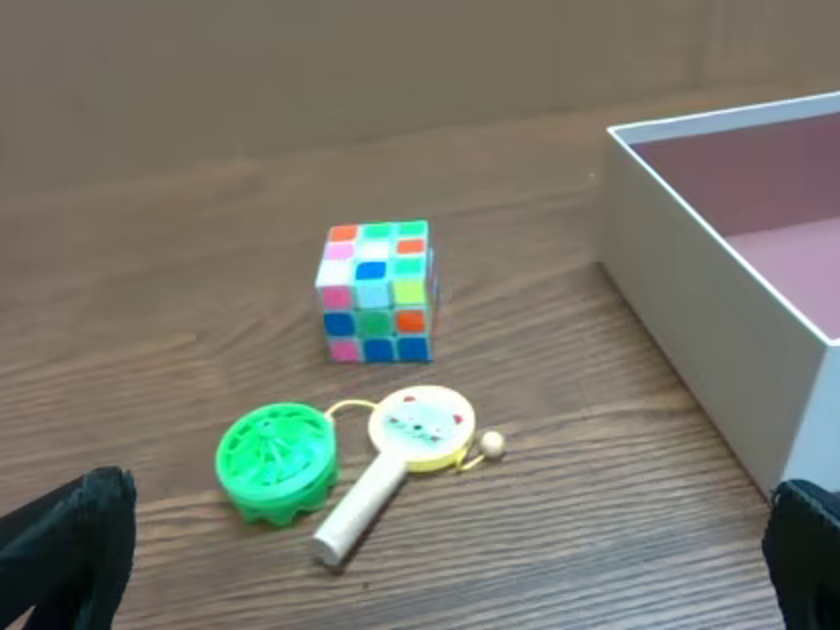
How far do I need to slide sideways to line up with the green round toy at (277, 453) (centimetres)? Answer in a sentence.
The left-right offset of the green round toy at (277, 453) with respect to the end effector is 7.8 centimetres to the left.
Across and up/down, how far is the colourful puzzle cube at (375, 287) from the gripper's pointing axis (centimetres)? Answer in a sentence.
The sideways and vertical offset from the gripper's axis to the colourful puzzle cube at (375, 287) is 4.0 centimetres to the left and 7.8 centimetres down.
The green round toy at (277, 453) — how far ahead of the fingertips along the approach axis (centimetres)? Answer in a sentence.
The forward distance from the fingertips along the gripper's axis to the green round toy at (277, 453) is 14.9 centimetres.
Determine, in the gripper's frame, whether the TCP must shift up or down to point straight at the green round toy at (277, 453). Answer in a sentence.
For pointing at the green round toy at (277, 453), the required vertical shift in the gripper's frame is down.
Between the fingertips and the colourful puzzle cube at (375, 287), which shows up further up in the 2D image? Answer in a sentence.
The colourful puzzle cube at (375, 287) is further up in the 2D image.
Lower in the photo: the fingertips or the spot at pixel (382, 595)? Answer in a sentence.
In the photo, the spot at pixel (382, 595) appears lower than the fingertips.
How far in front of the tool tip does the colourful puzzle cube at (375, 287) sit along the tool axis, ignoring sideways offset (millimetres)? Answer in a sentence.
Measured along the approach axis, the fingertips are short of the colourful puzzle cube at (375, 287) by 220 millimetres.
